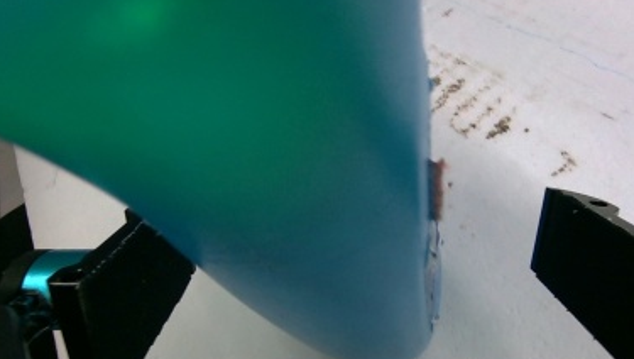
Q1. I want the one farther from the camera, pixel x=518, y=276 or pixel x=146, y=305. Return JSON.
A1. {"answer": "pixel x=518, y=276"}

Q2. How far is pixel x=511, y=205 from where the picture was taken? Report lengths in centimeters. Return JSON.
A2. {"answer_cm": 16.0}

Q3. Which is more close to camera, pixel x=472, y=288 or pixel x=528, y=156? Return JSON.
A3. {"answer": "pixel x=472, y=288"}

